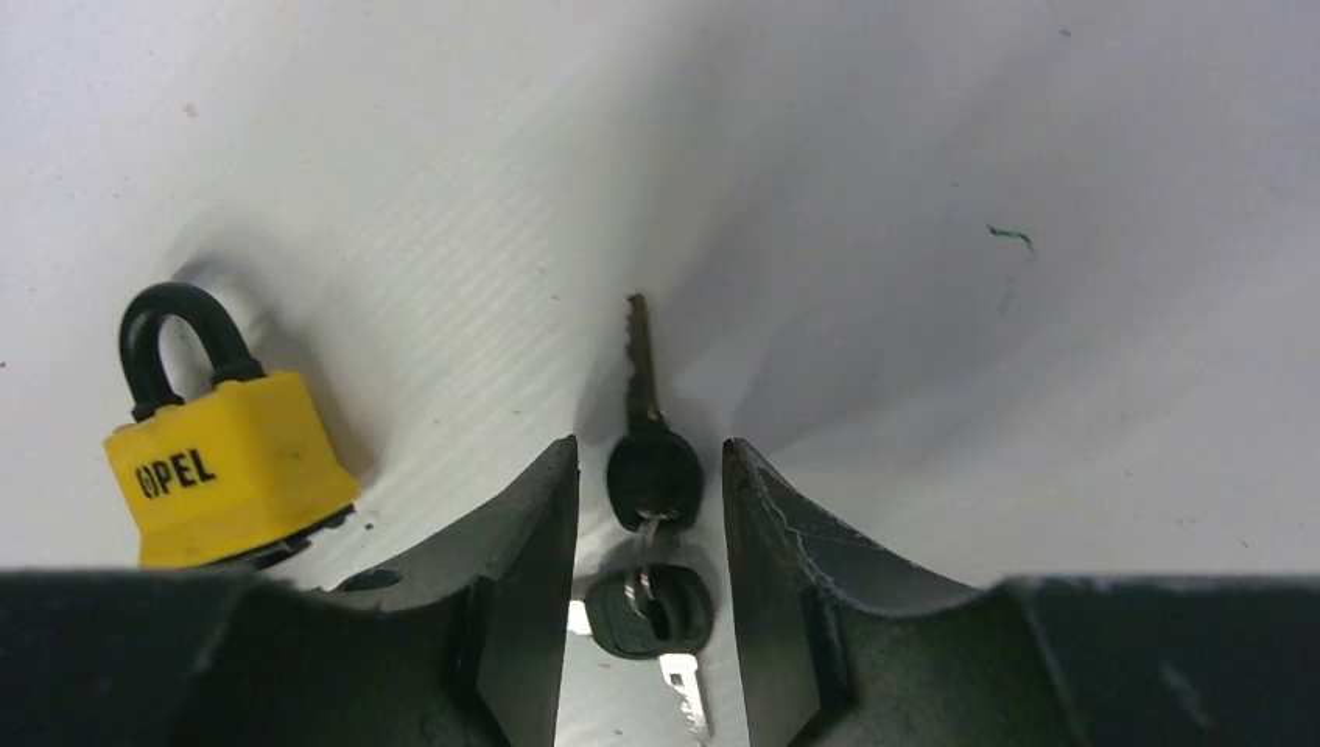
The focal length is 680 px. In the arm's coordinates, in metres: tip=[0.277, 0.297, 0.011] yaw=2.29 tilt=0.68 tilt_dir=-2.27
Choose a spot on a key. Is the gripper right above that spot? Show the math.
Key: pixel (652, 470)
Spot straight below the gripper: (651, 447)
Offset right in the picture ≈ 0.000 m
Offset up in the picture ≈ -0.006 m
Picture right, in the arm's axes = (cos(yaw), sin(yaw)) = (cos(2.29), sin(2.29)) = (-0.659, 0.752)
Picture up, in the arm's axes = (-sin(yaw), cos(yaw)) = (-0.752, -0.659)
Move = offset right · picture right + offset up · picture up = 0.000 · (-0.659, 0.752) + (-0.006) · (-0.752, -0.659) = (0.005, 0.004) m
Goal = tip + move = (0.277, 0.297) + (0.005, 0.004) = (0.282, 0.301) m
Length of the move = √(0.005² + 0.004²) = 0.006 m
Lined up (within 0.02 m)? 0.006 < 0.02, so yes
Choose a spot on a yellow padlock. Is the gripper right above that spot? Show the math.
Yellow padlock: pixel (235, 483)
Spot straight below the gripper: (651, 447)
Offset right in the picture ≈ -0.084 m
Offset up in the picture ≈ -0.003 m
Picture right, in the arm's axes = (cos(yaw), sin(yaw)) = (cos(2.29), sin(2.29)) = (-0.659, 0.752)
Picture up, in the arm's axes = (-sin(yaw), cos(yaw)) = (-0.752, -0.659)
Move = offset right · picture right + offset up · picture up = -0.084 · (-0.659, 0.752) + (-0.003) · (-0.752, -0.659) = (0.058, -0.061) m
Goal = tip + move = (0.277, 0.297) + (0.058, -0.061) = (0.335, 0.236) m
Length of the move = √(0.058² + (-0.061)²) = 0.084 m
Lined up (within 0.02 m)? 0.084 ≥ 0.02, so no
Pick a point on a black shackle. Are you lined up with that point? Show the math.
Black shackle: pixel (172, 299)
Spot straight below the gripper: (651, 447)
Offset right in the picture ≈ -0.106 m
Offset up in the picture ≈ 0.033 m
Picture right, in the arm's axes = (cos(yaw), sin(yaw)) = (cos(2.29), sin(2.29)) = (-0.659, 0.752)
Picture up, in the arm's axes = (-sin(yaw), cos(yaw)) = (-0.752, -0.659)
Move = offset right · picture right + offset up · picture up = -0.106 · (-0.659, 0.752) + 0.033 · (-0.752, -0.659) = (0.045, -0.101) m
Goal = tip + move = (0.277, 0.297) + (0.045, -0.101) = (0.322, 0.196) m
Length of the move = √(0.045² + (-0.101)²) = 0.111 m
Lined up (within 0.02 m)? 0.111 ≥ 0.02, so no
